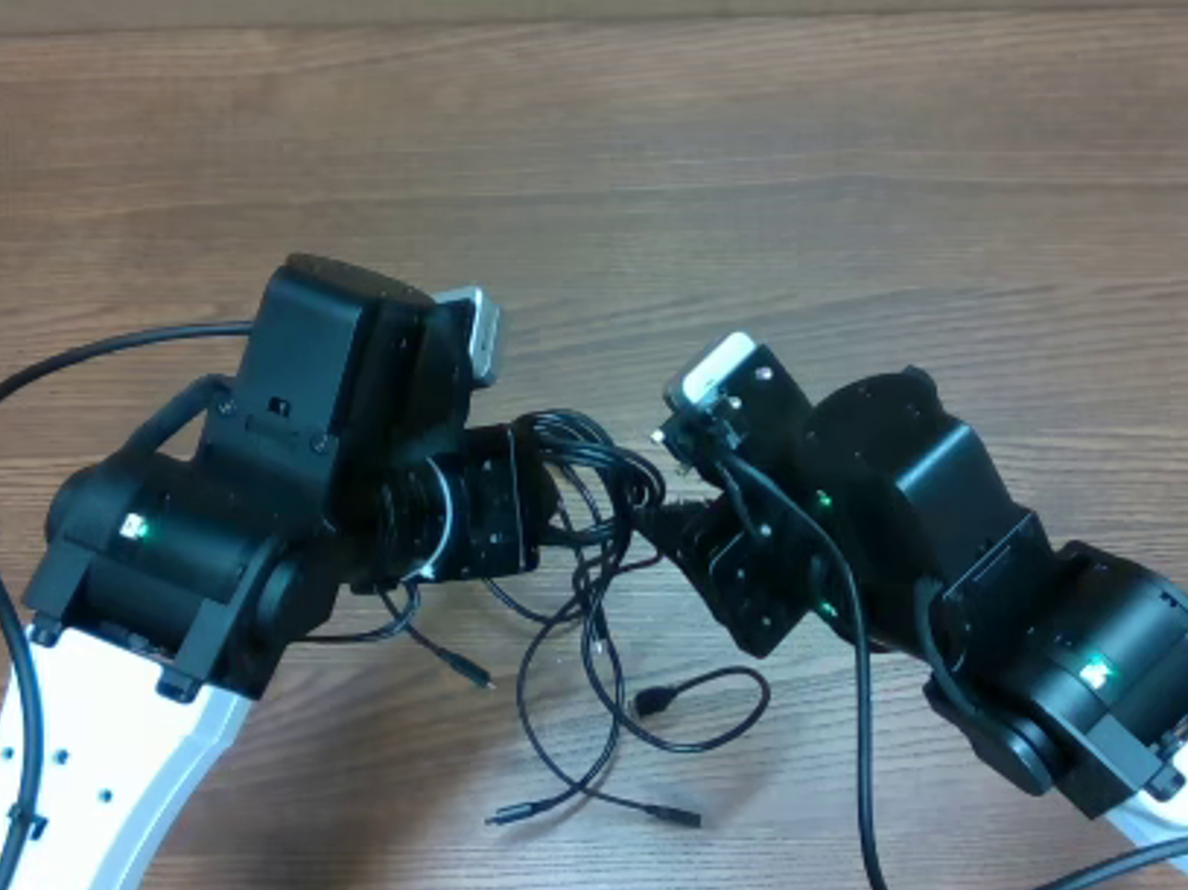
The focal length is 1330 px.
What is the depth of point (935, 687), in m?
0.495
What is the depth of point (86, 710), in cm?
40.5
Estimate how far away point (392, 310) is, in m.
0.478
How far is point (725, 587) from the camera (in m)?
0.581
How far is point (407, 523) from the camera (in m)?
0.533
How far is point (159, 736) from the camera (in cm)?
40.4
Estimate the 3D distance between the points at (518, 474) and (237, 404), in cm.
13.3
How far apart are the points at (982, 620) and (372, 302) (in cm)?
24.9
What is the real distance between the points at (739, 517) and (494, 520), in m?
0.107
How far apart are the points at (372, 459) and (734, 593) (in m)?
0.169
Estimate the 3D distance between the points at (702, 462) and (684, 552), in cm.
8.8
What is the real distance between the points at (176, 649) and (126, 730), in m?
0.028
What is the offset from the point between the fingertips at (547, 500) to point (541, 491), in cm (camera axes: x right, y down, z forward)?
-0.2, -0.5, -1.7
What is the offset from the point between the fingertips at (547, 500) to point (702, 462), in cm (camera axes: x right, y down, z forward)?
7.8, -1.9, -0.1
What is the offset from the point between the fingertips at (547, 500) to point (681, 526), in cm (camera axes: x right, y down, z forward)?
6.4, 1.1, -7.2
